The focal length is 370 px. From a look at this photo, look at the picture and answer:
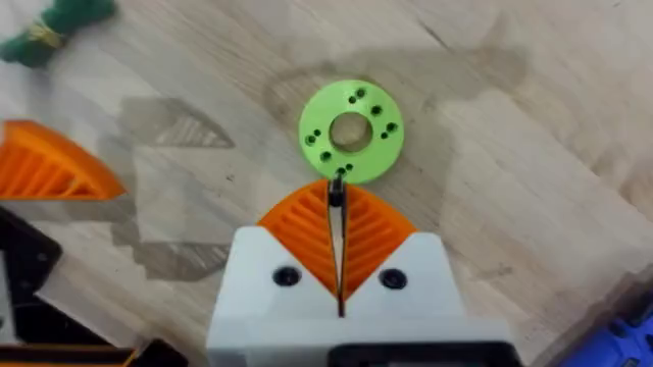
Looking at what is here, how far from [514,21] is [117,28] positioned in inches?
12.88

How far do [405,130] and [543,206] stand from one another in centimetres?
14.6

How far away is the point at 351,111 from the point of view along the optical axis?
0.308 meters

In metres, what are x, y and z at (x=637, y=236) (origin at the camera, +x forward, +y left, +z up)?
(0.347, -0.285, -0.054)

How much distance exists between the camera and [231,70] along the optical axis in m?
0.319

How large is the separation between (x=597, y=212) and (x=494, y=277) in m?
0.110

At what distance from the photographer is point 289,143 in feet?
1.098

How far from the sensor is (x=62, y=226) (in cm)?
37.0

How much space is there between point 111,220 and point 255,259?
0.306 metres

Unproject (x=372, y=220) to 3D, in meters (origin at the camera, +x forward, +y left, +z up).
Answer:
(0.149, -0.017, -0.017)

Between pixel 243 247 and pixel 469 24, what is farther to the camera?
pixel 469 24

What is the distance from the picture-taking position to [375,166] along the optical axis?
0.321 m

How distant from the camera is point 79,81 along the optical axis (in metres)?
0.328

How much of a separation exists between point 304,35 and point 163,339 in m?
0.345

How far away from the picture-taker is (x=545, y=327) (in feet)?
1.237

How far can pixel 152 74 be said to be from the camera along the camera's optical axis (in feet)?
1.059

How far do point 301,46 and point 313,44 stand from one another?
0.010m

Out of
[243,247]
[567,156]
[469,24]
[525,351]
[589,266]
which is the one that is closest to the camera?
[243,247]

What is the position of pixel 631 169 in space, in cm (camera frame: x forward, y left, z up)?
(33.0, -26.6, 0.8)

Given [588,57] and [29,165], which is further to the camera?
[588,57]

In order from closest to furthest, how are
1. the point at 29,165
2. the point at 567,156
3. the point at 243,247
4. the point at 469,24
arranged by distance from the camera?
the point at 243,247
the point at 29,165
the point at 469,24
the point at 567,156

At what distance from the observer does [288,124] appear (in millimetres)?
330

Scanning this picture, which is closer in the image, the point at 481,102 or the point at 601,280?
the point at 481,102
